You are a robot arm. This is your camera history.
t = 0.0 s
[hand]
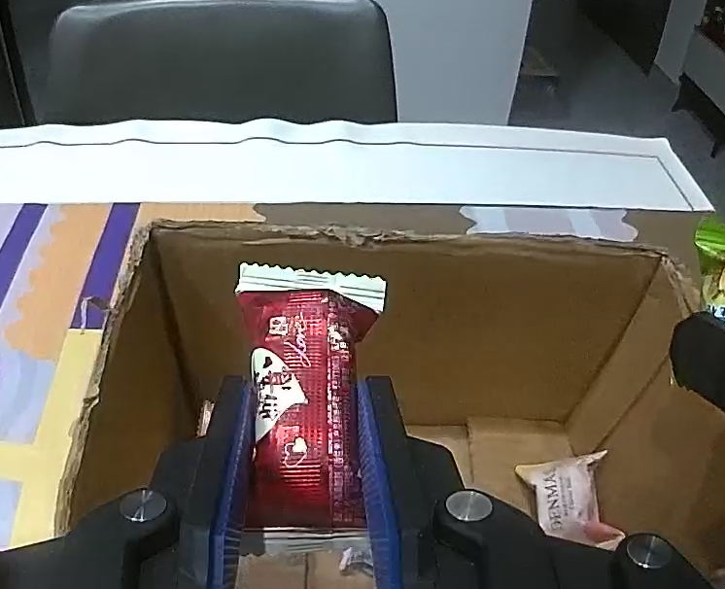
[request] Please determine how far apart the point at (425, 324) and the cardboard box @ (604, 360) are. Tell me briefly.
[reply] Approximately 4.2 inches.
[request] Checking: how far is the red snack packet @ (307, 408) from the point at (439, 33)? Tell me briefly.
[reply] Approximately 52.2 inches.
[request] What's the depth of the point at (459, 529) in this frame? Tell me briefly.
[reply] About 3.0 inches.
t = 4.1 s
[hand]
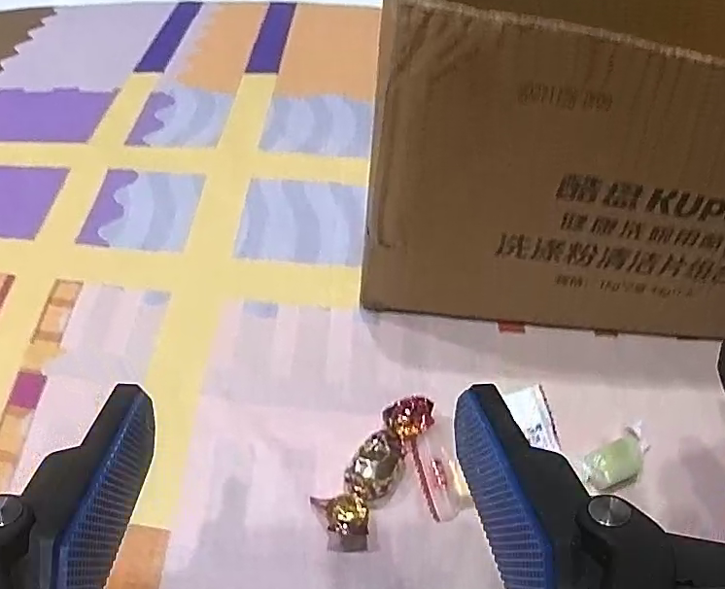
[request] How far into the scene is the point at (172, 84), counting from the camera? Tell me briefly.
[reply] 15.5 inches.
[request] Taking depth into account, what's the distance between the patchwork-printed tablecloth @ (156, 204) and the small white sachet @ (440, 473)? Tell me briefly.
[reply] 8.1 inches or so.
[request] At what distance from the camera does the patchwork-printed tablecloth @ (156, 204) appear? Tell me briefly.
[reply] The patchwork-printed tablecloth @ (156, 204) sits about 12.3 inches away.
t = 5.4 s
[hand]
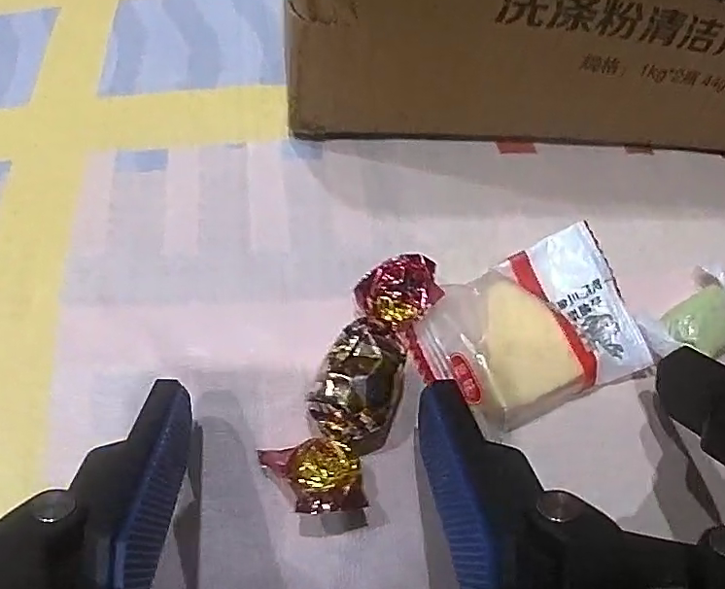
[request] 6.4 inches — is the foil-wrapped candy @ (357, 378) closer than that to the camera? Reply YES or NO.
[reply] YES
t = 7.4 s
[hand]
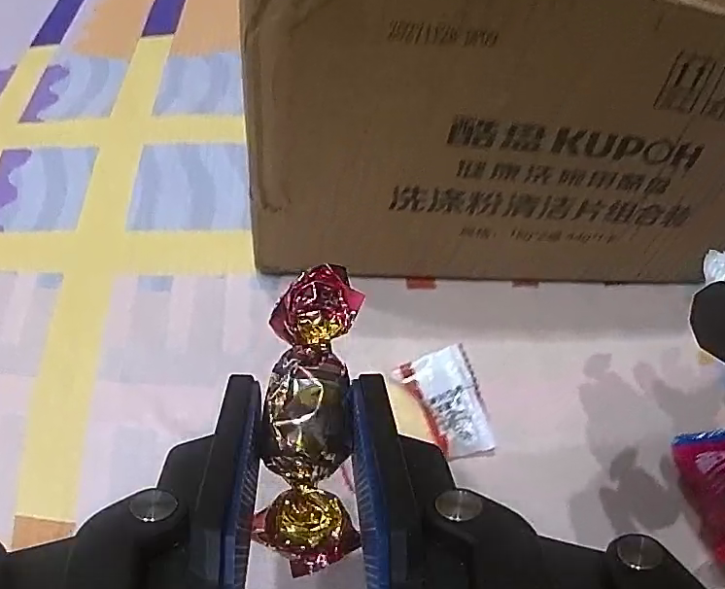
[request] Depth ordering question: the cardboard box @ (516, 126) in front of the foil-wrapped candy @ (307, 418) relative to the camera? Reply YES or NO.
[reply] NO
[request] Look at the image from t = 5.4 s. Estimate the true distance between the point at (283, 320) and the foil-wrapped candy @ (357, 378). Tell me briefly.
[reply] ~1.3 inches
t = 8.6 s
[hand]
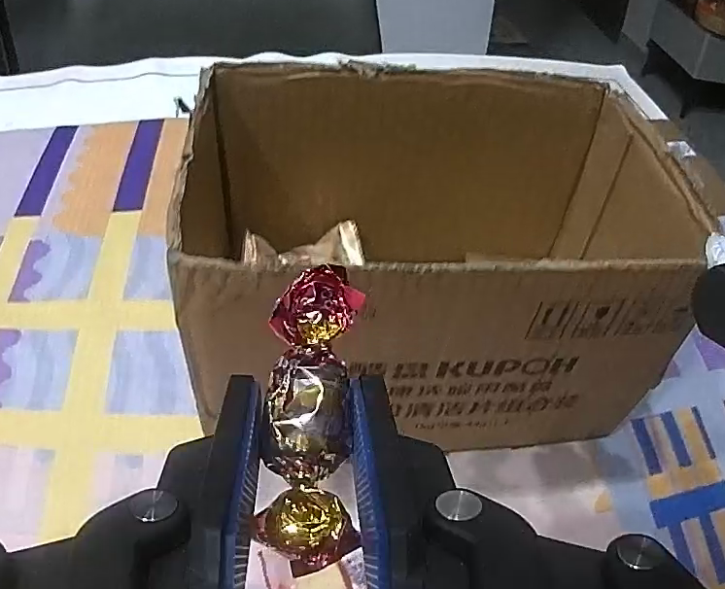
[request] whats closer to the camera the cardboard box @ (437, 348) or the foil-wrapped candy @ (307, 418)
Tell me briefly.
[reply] The foil-wrapped candy, it seems.
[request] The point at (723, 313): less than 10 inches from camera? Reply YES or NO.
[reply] YES
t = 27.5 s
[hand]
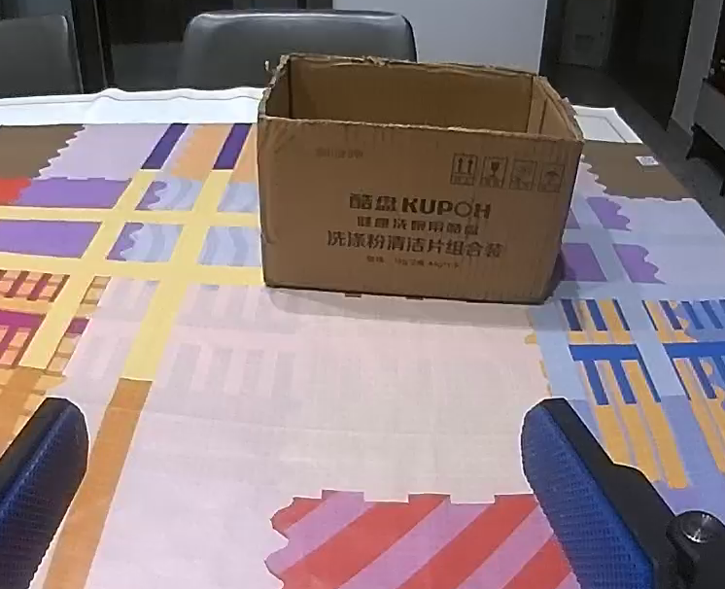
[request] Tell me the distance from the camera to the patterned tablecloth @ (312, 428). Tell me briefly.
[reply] About 14.9 inches.
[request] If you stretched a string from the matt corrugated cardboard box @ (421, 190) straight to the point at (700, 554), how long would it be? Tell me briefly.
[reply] It comes to 14.4 inches.
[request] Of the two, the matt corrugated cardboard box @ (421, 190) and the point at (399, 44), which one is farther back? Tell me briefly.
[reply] The point at (399, 44), I'd say.
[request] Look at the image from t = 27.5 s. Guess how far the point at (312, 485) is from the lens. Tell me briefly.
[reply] Roughly 13.5 inches.
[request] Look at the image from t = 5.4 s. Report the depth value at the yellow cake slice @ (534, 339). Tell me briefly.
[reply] It's about 5.5 inches away.
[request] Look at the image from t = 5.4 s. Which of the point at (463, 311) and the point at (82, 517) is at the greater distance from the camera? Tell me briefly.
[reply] The point at (463, 311) is more distant.
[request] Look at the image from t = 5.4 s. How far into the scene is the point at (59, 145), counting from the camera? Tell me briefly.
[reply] About 6.6 inches.
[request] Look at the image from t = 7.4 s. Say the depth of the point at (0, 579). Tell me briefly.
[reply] It's about 2.4 inches away.
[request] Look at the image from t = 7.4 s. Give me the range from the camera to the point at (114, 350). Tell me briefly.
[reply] 9.1 inches or so.
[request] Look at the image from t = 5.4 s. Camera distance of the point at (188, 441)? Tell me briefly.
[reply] The camera is 4.8 inches from the point at (188, 441).
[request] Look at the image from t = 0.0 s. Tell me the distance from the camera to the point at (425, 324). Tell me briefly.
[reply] I'd estimate 10.7 inches.
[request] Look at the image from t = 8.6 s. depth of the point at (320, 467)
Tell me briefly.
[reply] The point at (320, 467) sits about 4.3 inches away.
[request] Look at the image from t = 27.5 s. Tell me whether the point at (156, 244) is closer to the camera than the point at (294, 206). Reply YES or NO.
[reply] NO
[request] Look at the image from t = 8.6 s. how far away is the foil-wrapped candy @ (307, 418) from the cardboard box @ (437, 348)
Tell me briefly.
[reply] Roughly 5.2 inches.
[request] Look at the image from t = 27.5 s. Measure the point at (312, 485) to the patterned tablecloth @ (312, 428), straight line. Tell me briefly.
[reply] About 1.7 inches.
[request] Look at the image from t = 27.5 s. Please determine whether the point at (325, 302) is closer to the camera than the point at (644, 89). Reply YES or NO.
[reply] YES
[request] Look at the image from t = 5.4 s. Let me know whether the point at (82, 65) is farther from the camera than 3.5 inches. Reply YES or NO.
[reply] YES
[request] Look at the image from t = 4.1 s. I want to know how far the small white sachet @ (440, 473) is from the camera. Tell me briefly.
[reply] It's 8.8 inches away.
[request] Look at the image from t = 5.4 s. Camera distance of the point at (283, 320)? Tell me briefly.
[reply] Close to 5.8 inches.
